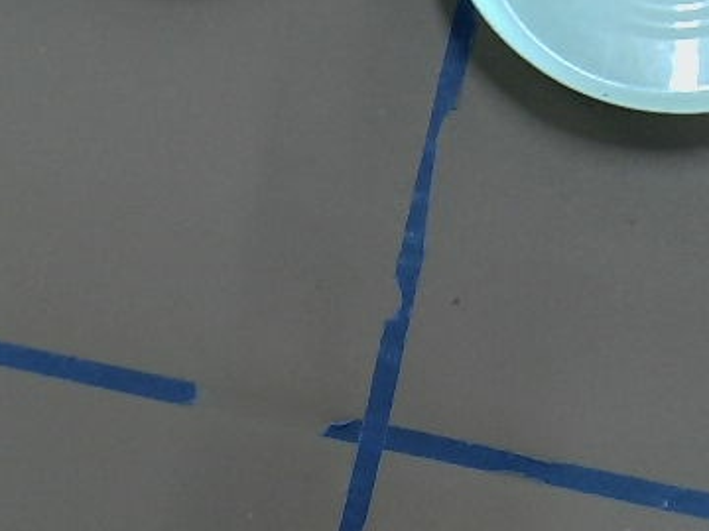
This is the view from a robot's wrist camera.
Input: does the spot at (28, 400) exceed 30 cm in distance from the camera
Output: Yes
Input: Depth estimate for the spot at (178, 111), please. [centimeters]
Output: Around 38.6 cm
Input: What's the depth to the spot at (197, 504), in centimeters?
Output: Around 35.9 cm
Input: What's the camera's distance to the spot at (674, 73), in centimeters?
Output: Around 34.7 cm
Input: Estimate, in the real 3D scene, the distance from the spot at (674, 73) to the spot at (318, 79). [centimeters]
Output: Around 14.0 cm
